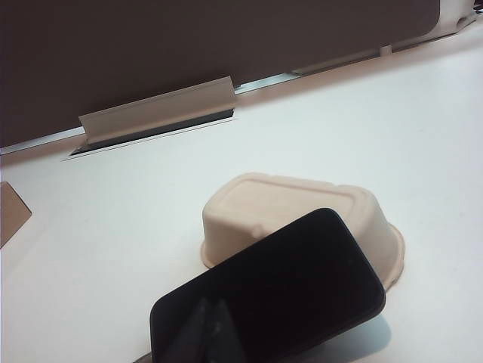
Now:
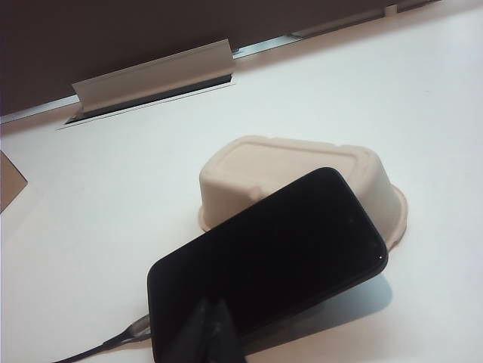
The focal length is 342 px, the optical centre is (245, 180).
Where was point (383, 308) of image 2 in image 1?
[382, 348]
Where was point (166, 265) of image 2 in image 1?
[170, 302]
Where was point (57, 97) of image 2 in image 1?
[63, 128]
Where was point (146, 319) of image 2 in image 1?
[149, 357]
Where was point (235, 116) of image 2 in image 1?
[237, 151]
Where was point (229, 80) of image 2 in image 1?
[230, 115]
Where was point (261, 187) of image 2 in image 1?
[263, 225]
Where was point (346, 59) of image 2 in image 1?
[344, 97]
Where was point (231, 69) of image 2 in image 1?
[232, 105]
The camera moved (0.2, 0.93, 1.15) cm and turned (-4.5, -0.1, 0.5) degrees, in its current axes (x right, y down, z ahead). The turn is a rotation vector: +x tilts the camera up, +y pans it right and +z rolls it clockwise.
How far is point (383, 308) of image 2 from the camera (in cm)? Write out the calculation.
Same point in image 1: (382, 348)
Lens distortion: small
With the camera's turn undone = (382, 348) rotated by (4.5, 0.1, -0.5) degrees = (379, 315)
Parallax in y = 315 - 308 = 7 px, too small to triangulate
Depth by eye ≈ 21.7 cm
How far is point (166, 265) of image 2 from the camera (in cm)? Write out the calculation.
Same point in image 1: (170, 302)
Lens distortion: small
With the camera's turn undone = (170, 302) rotated by (4.5, 0.1, -0.5) degrees = (173, 273)
Parallax in y = 273 - 265 = 8 px, too small to triangulate
Depth by eye ≈ 25.6 cm
